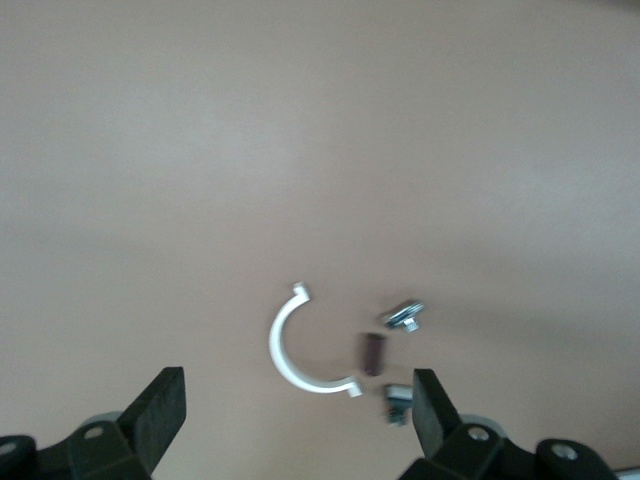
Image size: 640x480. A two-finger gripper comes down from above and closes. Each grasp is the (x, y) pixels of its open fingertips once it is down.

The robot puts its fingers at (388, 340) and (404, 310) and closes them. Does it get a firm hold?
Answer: No

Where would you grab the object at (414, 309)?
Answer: [[378, 323], [427, 303]]

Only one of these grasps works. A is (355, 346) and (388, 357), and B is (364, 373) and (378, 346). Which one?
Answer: A

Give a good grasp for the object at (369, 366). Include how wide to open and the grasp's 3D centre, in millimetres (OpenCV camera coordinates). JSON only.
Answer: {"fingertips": [[357, 350], [387, 354]], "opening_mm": 46, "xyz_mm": [78, 171, 611]}

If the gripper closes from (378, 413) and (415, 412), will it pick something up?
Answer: Yes

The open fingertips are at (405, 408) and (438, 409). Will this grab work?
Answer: No

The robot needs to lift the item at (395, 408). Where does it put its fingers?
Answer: [[381, 403], [412, 403]]

